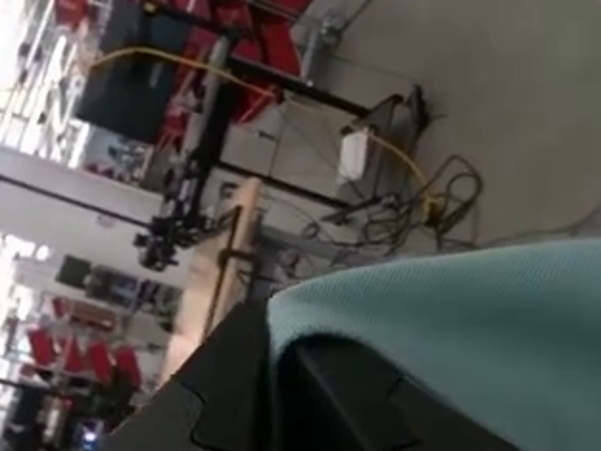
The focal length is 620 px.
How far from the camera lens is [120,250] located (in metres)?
3.179

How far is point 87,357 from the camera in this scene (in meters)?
3.480

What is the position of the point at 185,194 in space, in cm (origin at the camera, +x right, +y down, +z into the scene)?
(-51.6, -13.7, 272.1)

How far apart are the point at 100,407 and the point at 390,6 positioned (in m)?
2.912

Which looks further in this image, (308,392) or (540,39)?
(540,39)

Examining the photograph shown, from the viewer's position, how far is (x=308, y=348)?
0.085 meters

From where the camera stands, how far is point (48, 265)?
10.850 ft

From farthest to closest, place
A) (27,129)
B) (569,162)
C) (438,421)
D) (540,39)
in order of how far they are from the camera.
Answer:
1. (27,129)
2. (540,39)
3. (569,162)
4. (438,421)

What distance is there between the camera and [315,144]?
3844 mm

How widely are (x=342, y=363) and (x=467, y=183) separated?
8.184ft

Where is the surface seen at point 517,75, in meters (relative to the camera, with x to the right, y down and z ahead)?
(0.791, -0.556, 2.417)

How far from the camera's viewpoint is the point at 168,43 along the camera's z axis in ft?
8.498

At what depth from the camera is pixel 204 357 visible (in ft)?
0.256

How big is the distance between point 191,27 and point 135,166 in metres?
0.800

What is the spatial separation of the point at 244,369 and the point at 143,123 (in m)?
2.648

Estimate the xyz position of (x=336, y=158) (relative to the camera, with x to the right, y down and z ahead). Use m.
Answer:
(0.187, -0.370, 3.475)

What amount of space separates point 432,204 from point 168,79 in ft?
4.040

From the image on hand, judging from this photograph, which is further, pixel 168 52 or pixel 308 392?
pixel 168 52

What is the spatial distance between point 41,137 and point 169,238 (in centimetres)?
181.5

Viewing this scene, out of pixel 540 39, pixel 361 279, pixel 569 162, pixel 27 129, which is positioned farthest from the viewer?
pixel 27 129

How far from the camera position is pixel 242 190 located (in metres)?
2.482

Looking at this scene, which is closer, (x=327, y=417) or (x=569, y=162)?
(x=327, y=417)

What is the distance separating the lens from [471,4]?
292.3 cm
